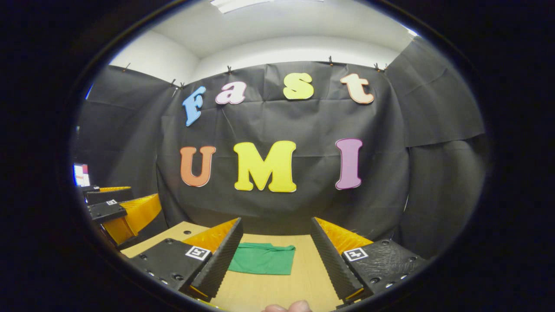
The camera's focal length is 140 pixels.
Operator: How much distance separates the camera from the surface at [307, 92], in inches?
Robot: Roughly 31 inches from the viewpoint.
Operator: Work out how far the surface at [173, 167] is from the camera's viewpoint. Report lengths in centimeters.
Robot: Its depth is about 81 centimeters.
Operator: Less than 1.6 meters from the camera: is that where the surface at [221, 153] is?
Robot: yes
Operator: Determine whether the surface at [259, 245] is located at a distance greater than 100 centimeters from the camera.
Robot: no
